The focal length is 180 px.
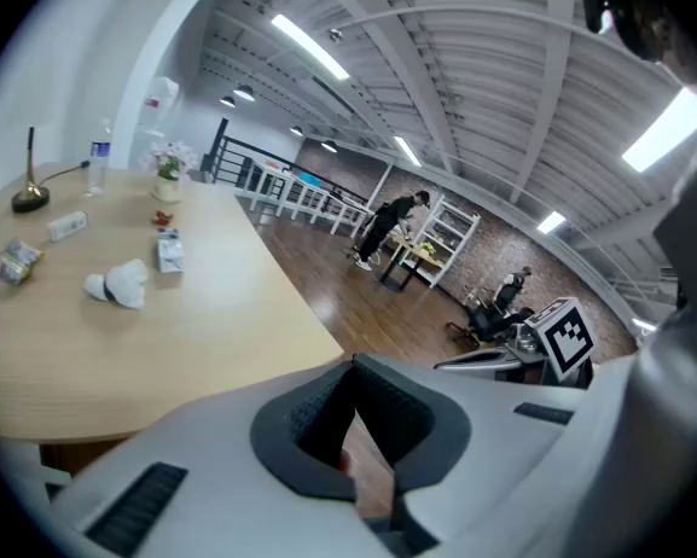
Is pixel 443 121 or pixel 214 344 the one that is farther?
pixel 443 121

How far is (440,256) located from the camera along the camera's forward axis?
4149 mm

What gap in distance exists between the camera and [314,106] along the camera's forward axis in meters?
3.521

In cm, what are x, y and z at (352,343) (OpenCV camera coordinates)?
(2.9, 53.9, 147.6)

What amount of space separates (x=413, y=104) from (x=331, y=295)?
3.478m

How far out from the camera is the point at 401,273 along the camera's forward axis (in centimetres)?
382.8

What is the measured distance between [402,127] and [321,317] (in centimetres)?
440.5

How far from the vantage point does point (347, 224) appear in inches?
206.87

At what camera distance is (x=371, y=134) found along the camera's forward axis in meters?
4.328

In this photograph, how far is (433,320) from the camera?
2.607 metres

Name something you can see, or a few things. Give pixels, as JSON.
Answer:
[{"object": "paper", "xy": [120, 283]}]

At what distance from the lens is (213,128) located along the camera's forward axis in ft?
11.508

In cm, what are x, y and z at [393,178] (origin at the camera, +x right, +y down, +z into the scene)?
(133.7, -300.9, 486.2)

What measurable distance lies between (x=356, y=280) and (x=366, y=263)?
28.67 inches

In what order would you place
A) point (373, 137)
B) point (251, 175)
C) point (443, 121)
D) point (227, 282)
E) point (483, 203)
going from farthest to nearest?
point (373, 137), point (483, 203), point (251, 175), point (443, 121), point (227, 282)

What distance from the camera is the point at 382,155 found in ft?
15.938

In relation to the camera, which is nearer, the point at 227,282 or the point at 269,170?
the point at 227,282

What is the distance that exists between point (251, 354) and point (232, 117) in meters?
6.570
